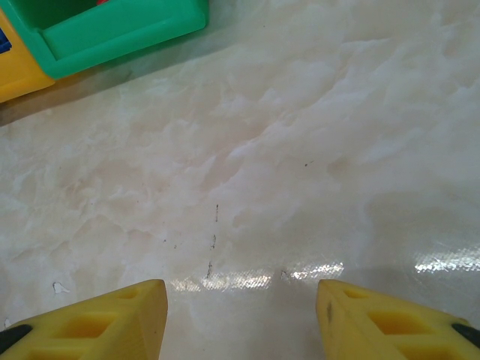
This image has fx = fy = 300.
[request] gripper pushed 200 mm where it points... still short of the orange-yellow bin at 16,75?
[reply] no
[request] Determine how far the end effector tips are from the green bin at 120,30. In millimeters, please.
[reply] 167 mm
[request] In the image from the wrist camera, what shift lines the gripper up on the orange-yellow bin at 16,75? In millimeters, please.
[reply] left 160 mm / up 51 mm
